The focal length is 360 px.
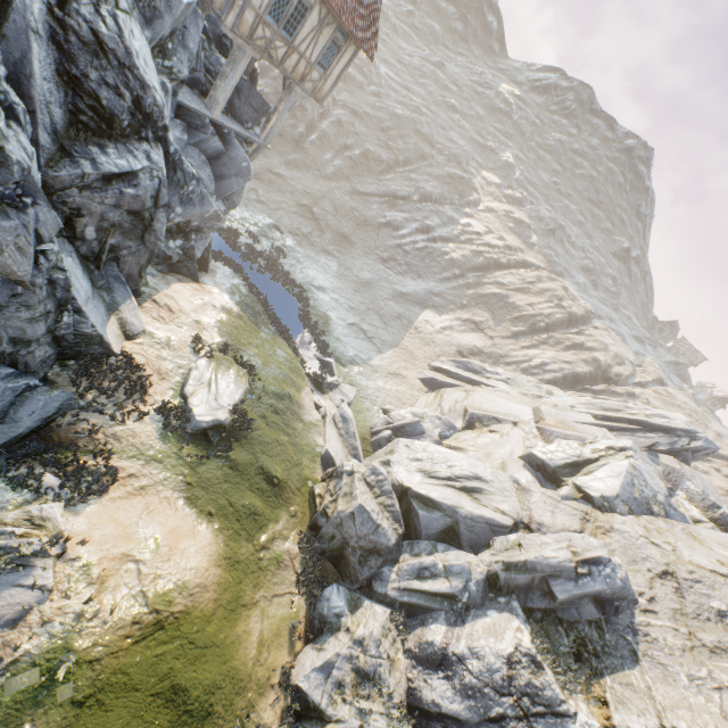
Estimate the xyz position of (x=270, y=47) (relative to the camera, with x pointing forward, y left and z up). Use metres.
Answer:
(14.28, 3.68, 12.43)

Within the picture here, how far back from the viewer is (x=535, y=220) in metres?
57.8

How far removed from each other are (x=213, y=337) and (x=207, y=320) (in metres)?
0.90

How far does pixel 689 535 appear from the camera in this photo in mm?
14414

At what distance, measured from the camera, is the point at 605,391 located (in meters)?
34.6

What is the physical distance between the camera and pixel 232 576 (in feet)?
31.6

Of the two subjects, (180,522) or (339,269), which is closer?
(180,522)

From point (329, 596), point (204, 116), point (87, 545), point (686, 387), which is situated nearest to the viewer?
point (87, 545)

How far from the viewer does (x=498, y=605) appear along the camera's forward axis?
1171 cm

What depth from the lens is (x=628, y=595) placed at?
11.3 metres

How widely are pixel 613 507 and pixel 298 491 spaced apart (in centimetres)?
1302

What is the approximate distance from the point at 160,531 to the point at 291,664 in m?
4.91

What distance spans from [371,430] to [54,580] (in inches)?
586

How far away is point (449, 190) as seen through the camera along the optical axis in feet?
155

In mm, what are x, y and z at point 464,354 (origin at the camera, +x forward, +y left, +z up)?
(31828, -8802, 845)

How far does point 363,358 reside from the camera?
25.0 meters

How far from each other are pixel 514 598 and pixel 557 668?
2061 millimetres

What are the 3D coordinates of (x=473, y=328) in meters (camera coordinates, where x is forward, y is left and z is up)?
(34.88, -10.52, 3.43)

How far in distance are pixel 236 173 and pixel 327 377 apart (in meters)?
11.0

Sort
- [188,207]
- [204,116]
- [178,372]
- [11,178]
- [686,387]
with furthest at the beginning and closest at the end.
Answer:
[686,387], [204,116], [188,207], [178,372], [11,178]

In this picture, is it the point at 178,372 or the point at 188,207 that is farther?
the point at 188,207

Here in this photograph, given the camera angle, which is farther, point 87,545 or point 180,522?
point 180,522

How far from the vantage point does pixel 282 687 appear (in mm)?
9094
